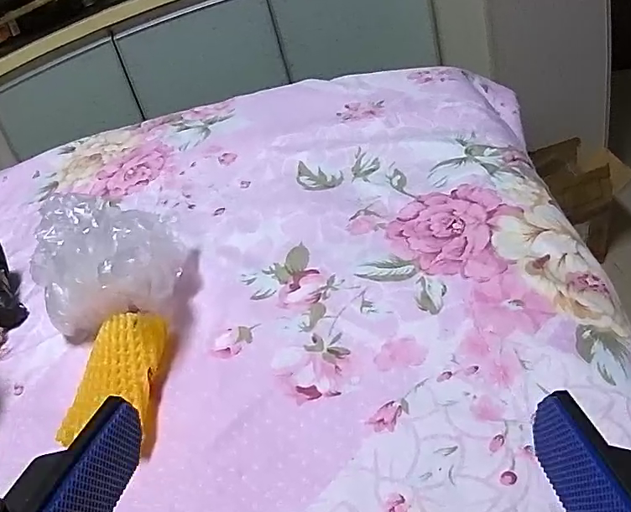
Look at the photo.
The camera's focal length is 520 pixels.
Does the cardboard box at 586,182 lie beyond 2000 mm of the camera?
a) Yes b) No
b

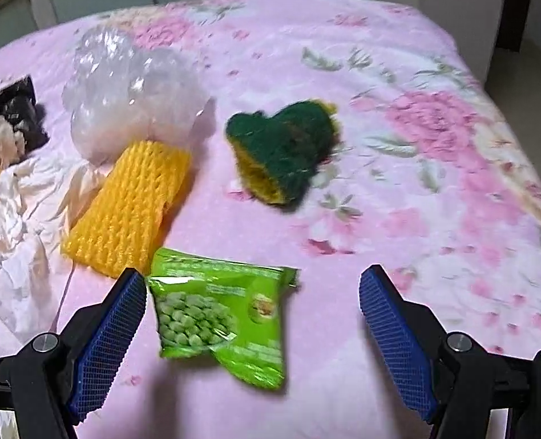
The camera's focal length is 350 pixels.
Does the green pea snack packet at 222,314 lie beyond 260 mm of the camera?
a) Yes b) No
b

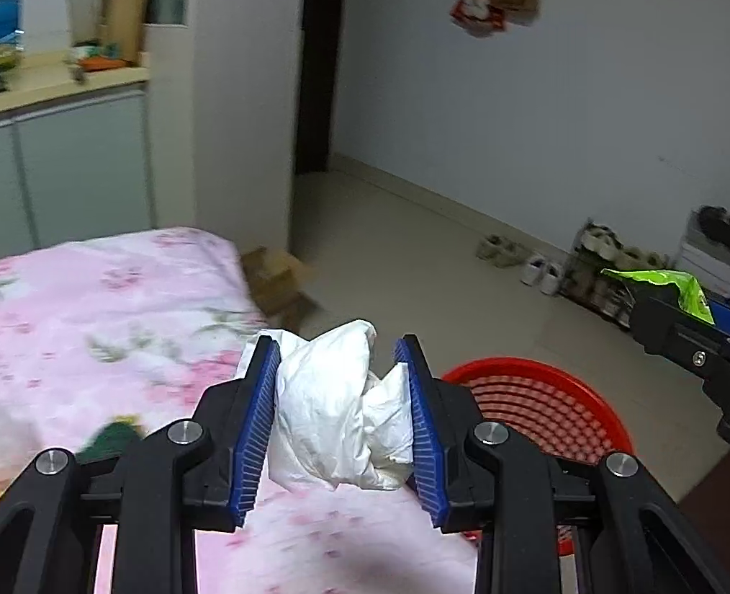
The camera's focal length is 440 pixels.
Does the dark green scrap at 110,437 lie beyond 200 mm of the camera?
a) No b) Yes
b

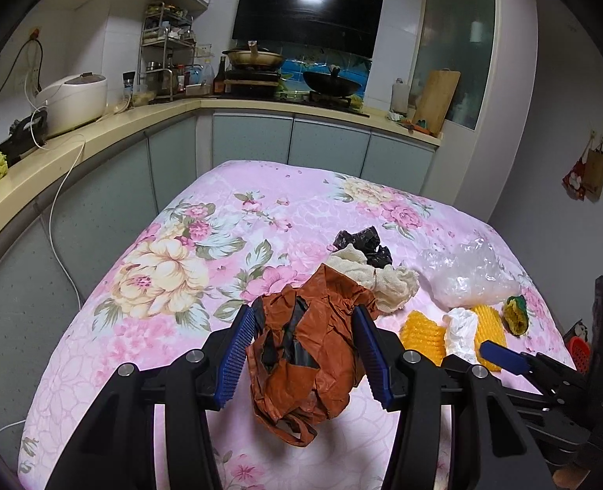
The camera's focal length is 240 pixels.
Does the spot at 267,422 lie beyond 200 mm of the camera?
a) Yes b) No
b

